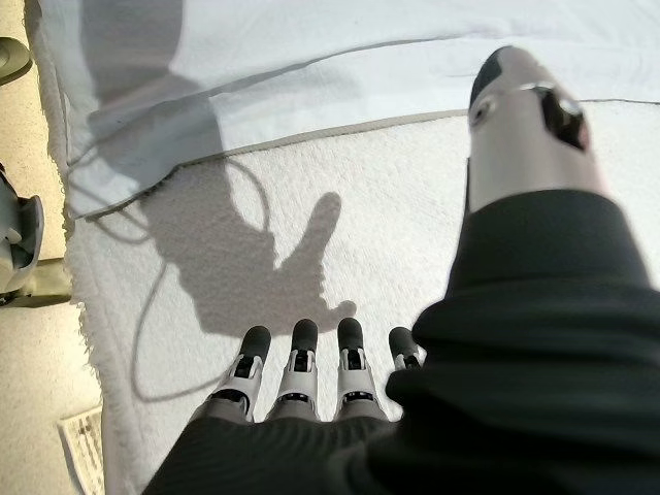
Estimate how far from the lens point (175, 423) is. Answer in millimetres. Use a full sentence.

The camera is separated from point (175, 423) by 258 millimetres.

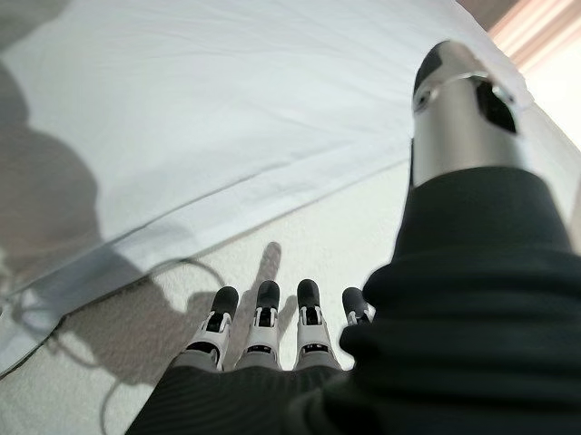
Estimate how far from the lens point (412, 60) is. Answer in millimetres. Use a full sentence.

The camera is separated from point (412, 60) by 543 millimetres.

